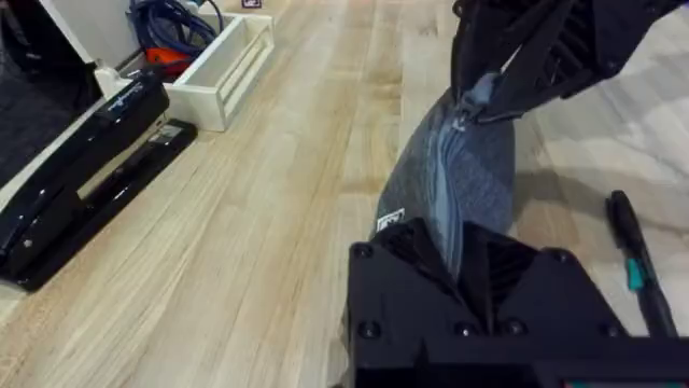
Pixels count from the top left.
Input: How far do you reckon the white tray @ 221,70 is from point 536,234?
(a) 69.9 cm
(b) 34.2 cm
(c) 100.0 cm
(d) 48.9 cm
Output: b
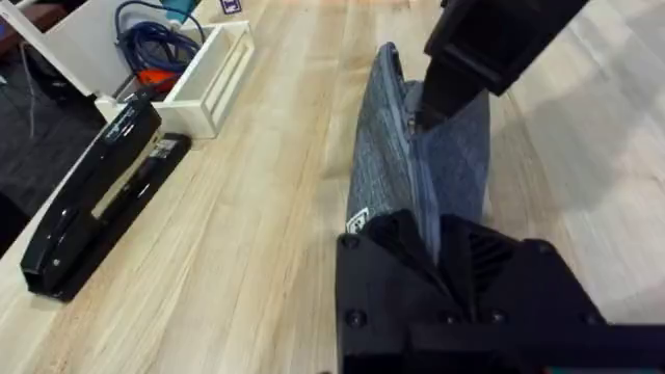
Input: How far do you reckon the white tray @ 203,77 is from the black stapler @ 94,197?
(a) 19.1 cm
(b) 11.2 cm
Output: a
